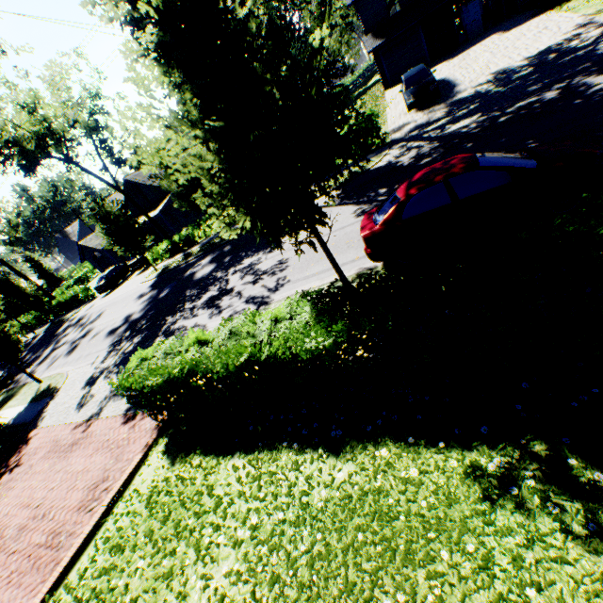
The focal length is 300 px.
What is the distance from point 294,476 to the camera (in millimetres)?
4602

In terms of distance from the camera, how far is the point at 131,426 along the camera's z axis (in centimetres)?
858

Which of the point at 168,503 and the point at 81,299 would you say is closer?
the point at 168,503

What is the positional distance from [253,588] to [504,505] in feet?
9.82

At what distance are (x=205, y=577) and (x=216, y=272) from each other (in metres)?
13.3

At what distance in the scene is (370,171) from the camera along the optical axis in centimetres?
1497

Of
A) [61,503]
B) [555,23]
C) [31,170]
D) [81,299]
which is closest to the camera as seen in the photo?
[61,503]

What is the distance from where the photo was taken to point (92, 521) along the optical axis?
5965 millimetres

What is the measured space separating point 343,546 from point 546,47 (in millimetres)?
22217

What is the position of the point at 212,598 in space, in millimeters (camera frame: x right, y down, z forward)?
(-1103, 3682, 3734)

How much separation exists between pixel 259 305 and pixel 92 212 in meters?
18.7

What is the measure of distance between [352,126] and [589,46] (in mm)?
14108

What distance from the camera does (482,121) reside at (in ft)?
40.3

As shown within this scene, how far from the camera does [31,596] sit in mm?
5223

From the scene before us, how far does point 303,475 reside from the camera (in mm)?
4523

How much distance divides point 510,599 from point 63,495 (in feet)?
30.3

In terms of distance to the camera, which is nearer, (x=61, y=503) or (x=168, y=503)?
(x=168, y=503)

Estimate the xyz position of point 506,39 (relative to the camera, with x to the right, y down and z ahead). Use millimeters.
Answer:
(12659, -16210, 18625)

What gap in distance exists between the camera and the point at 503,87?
14.2 meters

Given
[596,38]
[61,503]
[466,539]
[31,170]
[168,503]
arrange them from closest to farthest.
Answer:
[466,539], [168,503], [61,503], [596,38], [31,170]

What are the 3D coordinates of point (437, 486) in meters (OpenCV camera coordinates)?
(1.58, 2.15, 3.49)

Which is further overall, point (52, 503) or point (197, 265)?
point (197, 265)

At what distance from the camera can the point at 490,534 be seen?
2.97 m
